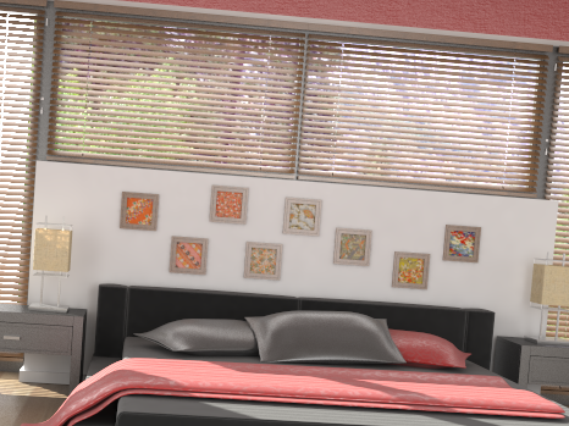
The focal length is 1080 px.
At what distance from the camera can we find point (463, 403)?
4.11 metres

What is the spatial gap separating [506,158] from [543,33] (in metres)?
0.74

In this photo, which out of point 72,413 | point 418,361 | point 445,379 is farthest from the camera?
point 418,361

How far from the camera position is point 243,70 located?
6.27 meters

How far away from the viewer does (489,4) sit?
245 inches

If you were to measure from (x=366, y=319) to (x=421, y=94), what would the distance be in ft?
5.26

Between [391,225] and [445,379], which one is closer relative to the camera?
[445,379]

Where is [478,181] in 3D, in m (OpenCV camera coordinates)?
(1.12, -0.18, 6.39)

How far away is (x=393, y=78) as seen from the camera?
639cm

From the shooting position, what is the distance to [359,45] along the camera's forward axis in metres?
6.31

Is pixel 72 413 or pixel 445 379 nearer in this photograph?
pixel 72 413

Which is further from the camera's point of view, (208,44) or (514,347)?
(208,44)

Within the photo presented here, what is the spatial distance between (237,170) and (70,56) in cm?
114

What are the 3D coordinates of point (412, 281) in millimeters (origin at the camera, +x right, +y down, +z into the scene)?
(709, 383, 6064)

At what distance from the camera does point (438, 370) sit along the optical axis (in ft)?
17.3

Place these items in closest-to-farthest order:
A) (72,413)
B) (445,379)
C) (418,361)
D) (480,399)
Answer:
(72,413)
(480,399)
(445,379)
(418,361)

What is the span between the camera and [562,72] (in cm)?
644

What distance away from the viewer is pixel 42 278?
5579mm

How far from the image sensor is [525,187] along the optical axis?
254 inches

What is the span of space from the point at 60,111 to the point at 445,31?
2.21 metres

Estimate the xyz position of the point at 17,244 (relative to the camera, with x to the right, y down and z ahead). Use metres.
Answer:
(-1.50, 0.18, 6.04)

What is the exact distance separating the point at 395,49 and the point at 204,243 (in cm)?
159

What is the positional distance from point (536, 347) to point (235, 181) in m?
1.83
